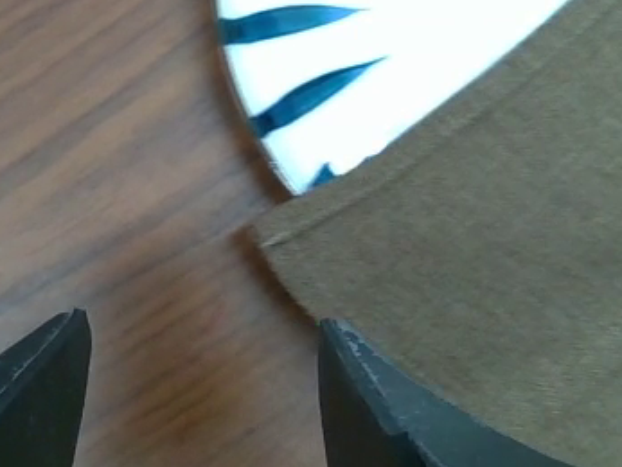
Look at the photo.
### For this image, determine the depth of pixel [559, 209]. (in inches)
9

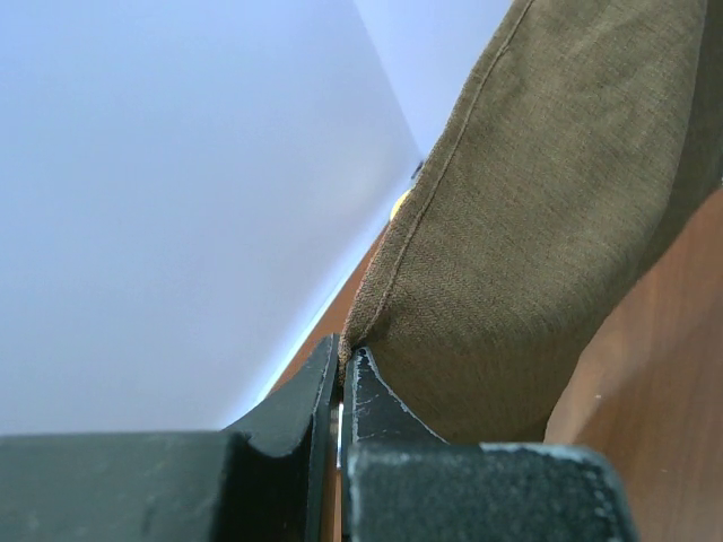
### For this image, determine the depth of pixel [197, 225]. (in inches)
29

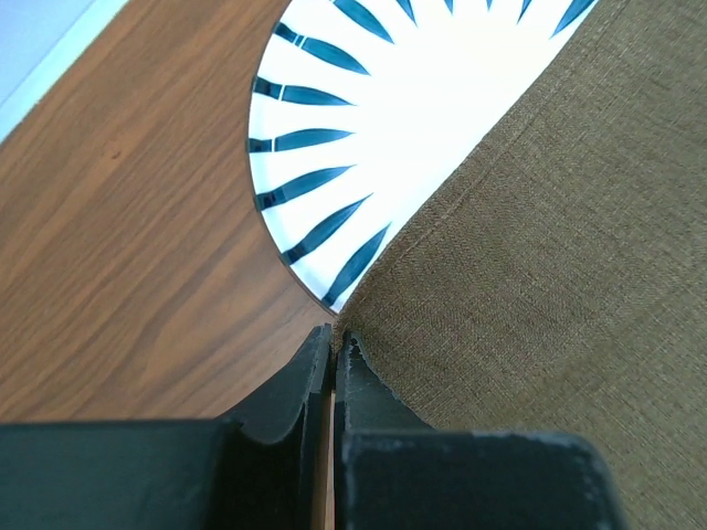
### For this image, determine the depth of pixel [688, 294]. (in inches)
7

